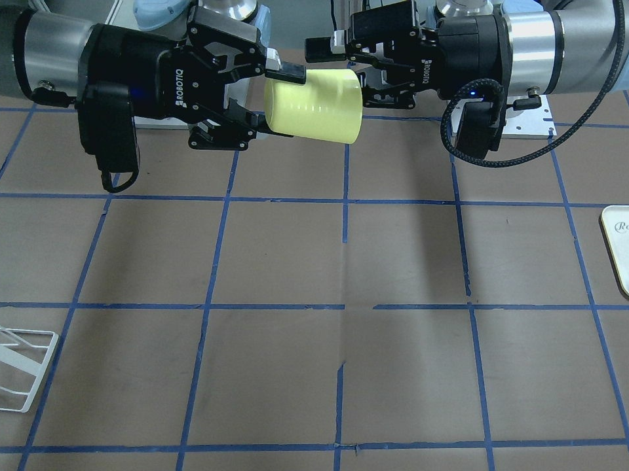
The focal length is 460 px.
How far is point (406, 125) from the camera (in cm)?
108.9
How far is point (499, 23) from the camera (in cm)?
42.1
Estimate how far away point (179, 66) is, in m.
0.404
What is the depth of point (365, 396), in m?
0.773
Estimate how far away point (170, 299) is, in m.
0.840
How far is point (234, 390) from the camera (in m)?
0.770
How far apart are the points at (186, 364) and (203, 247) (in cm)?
23.0
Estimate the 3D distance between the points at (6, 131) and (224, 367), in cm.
77.2
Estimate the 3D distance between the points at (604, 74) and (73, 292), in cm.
91.0
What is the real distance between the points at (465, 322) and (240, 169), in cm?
57.7
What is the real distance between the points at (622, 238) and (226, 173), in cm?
85.3
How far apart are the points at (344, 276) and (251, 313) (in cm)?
18.3
